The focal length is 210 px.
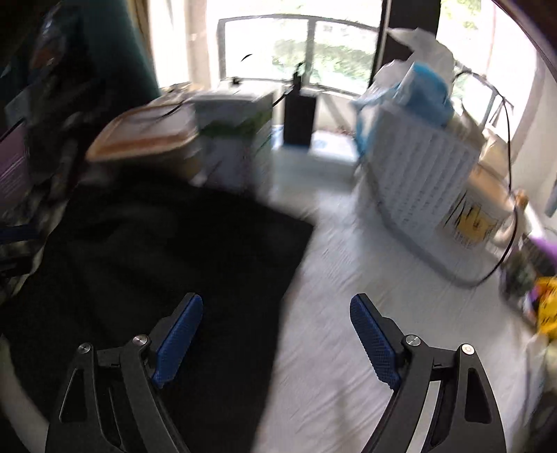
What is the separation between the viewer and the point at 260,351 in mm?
120

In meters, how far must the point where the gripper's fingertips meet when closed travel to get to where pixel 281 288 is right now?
0.020

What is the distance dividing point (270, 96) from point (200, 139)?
0.073 metres

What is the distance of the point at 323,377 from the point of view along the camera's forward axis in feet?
0.375

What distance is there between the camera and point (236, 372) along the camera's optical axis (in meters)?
0.108

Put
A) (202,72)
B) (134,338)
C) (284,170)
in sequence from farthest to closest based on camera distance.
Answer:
(202,72), (284,170), (134,338)

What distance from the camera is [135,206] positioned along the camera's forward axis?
167mm

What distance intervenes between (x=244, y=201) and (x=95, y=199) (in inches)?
6.66

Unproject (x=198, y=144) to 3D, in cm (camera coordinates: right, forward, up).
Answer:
(-7.3, 17.6, 8.8)

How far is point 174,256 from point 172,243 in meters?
0.012

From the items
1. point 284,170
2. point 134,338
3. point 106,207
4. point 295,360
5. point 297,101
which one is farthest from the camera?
point 284,170

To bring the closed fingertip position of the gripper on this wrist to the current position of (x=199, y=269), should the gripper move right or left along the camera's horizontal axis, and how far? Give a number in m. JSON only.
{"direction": "left", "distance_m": 0.056}

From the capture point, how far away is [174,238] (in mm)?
154

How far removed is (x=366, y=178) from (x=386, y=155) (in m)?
0.029

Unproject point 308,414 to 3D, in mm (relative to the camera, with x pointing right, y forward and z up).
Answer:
(20, 99, -109)

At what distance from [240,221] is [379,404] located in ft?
0.579

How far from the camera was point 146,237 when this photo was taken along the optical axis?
0.149 m

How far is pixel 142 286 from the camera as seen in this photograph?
12.7 centimetres

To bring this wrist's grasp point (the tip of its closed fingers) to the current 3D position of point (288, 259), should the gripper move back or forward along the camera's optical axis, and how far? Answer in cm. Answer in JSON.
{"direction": "forward", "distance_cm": 3.5}

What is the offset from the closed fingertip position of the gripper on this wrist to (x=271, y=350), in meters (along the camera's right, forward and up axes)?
(-0.004, -0.007, -0.033)

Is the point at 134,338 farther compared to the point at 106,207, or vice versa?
the point at 106,207

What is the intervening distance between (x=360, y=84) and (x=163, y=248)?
71.93 inches

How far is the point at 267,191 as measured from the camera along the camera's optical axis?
0.706 feet

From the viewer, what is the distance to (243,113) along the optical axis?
0.141 metres

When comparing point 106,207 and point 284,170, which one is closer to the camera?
point 106,207

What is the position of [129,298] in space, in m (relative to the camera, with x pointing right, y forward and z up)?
(-0.102, 0.119, -0.041)

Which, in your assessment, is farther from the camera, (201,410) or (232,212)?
(232,212)
